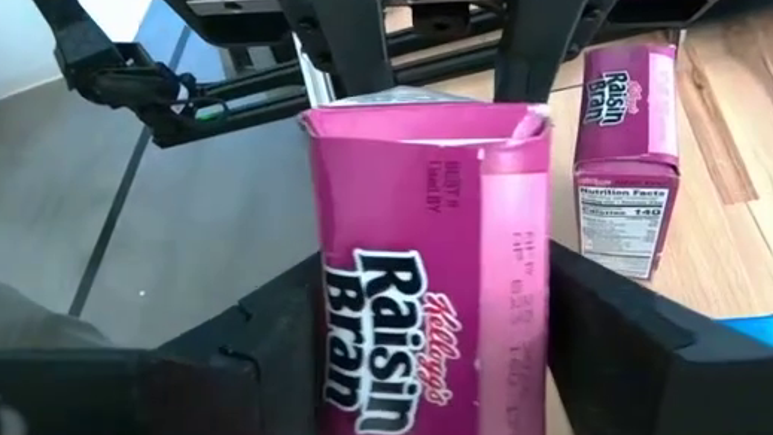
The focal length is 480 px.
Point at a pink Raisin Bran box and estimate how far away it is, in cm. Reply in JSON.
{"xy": [431, 169], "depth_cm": 7.4}
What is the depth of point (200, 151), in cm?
198.4
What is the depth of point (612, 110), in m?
0.212
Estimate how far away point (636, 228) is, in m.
0.234
